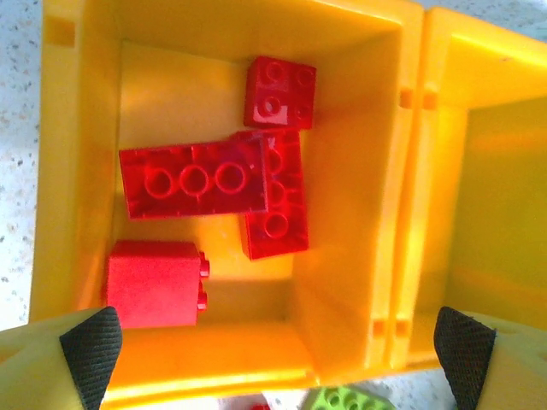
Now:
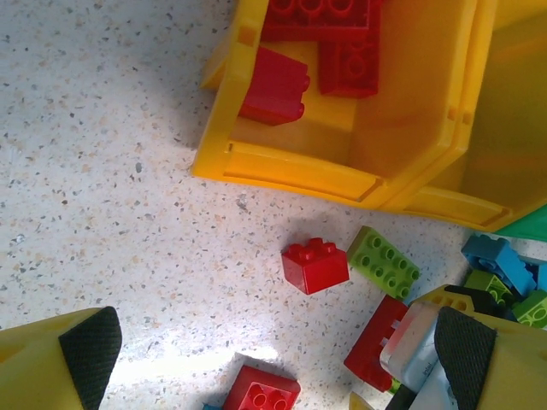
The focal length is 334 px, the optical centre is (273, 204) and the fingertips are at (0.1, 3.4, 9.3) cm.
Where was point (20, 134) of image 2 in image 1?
out of view
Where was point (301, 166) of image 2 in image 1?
[200, 389]
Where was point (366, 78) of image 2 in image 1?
[292, 234]
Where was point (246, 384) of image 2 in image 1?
out of view
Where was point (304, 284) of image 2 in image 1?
out of view
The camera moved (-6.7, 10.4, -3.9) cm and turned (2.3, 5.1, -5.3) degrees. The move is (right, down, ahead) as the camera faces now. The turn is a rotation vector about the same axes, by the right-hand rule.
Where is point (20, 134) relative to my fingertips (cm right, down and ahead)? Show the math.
Match in image 1: out of view, so can't triangulate
Depth ~ 16.4 cm
Right of the camera ~ -12.6 cm
Down from the camera ~ -3.5 cm
From the fingertips = (right, down, depth) - fingertips = (-12.6, -3.5, 16.4) - (0.1, 3.4, 9.3) = (-12.7, -6.9, 7.1) cm
Between the fingers? no
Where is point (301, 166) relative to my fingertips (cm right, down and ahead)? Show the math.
Match in image 1: (200, 389)
Lens distortion: small
Without the rotation = (200, 389) rotated by (-2.3, -5.1, 5.3) degrees = (148, 403)
Shift in y = 403 - 166 = 237 px
Pixels from centre = 403 - 204 = 199 px
Depth = (focal length * move down - pixels from centre * move ahead) / shift = (334 * 10.4 - 199 * (-3.9)) / 237 = (3473.6 - (-776.1)) / 237 = 4249.7 / 237 = 17.9 cm
Right of the camera = (x - centre x) * depth / focal length = (301 - 273) * 17.9 / 334 = 1.5 cm
Down from the camera = (y - centre y) * depth / focal length = (166 - 204) * 17.9 / 334 = -2.0 cm
From the fingertips = (right, down, depth) - fingertips = (1.5, -2.0, 17.9) - (0.1, 3.4, 9.3) = (1.4, -5.4, 8.6) cm
Between the fingers? no
